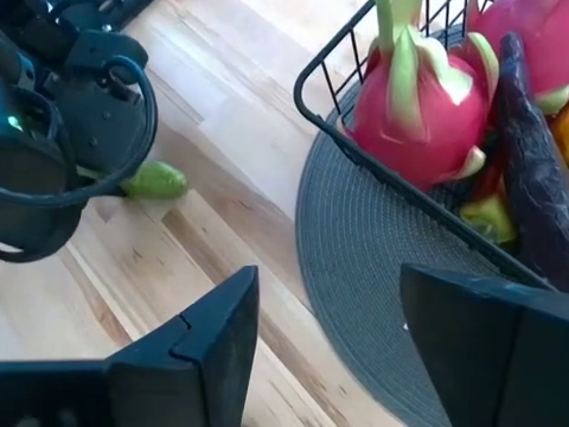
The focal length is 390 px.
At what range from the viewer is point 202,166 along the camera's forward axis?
37.9 cm

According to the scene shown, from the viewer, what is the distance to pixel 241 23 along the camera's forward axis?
418mm

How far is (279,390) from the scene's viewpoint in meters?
0.306

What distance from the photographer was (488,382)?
2.63 inches

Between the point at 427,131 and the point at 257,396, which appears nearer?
the point at 427,131

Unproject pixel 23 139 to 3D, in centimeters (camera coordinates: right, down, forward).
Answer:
(-12.2, -3.5, 18.2)

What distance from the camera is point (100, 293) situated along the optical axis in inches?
14.39

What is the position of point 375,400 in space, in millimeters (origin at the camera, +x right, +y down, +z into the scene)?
(69, 142, 288)

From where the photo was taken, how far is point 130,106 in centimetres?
26.8

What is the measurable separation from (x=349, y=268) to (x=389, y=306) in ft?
0.144

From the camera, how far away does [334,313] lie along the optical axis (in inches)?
12.26

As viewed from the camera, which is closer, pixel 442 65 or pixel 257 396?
pixel 442 65

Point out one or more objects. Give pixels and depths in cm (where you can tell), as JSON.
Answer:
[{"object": "basket", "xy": [385, 178]}, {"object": "purple eggplant", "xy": [545, 189], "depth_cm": 21.2}]

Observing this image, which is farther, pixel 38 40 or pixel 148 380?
pixel 38 40

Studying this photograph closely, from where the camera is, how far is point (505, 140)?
229 mm

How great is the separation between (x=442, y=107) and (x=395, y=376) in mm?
199

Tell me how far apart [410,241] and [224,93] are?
0.777ft

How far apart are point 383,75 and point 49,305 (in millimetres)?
364
